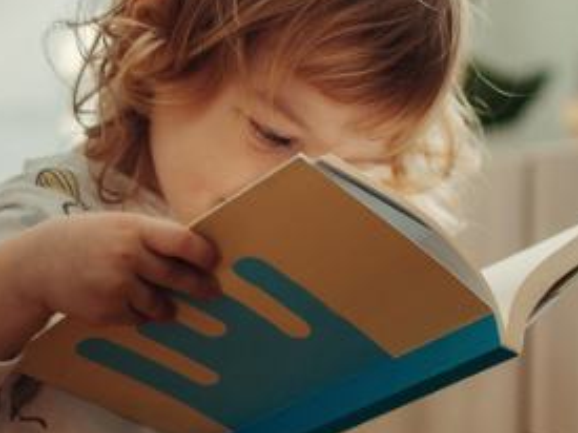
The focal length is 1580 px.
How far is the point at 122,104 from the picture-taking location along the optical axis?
1.02m

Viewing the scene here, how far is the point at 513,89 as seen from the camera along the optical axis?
108 inches

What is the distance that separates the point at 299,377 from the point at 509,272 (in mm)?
151

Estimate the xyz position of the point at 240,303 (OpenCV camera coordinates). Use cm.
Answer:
(-2, 5, 82)

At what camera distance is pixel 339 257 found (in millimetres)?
778

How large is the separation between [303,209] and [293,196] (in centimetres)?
1

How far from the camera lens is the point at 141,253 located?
0.78 metres

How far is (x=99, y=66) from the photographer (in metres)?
1.04

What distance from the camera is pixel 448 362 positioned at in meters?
0.81

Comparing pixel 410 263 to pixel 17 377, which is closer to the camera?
pixel 410 263

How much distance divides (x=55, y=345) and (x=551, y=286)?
28 centimetres

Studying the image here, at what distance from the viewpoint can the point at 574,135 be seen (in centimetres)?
232

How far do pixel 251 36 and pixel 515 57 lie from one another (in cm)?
211

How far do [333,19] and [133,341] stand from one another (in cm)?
24

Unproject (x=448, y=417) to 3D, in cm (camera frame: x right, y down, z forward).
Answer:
(22, 27, 214)

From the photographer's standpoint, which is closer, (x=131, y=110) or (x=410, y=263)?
(x=410, y=263)

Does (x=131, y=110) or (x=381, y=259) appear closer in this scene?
(x=381, y=259)

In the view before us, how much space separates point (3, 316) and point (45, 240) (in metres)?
0.05

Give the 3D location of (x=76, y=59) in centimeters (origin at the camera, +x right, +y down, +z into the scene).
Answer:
(-41, -30, 307)

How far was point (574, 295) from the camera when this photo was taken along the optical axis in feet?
6.05

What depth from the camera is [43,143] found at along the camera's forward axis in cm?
299
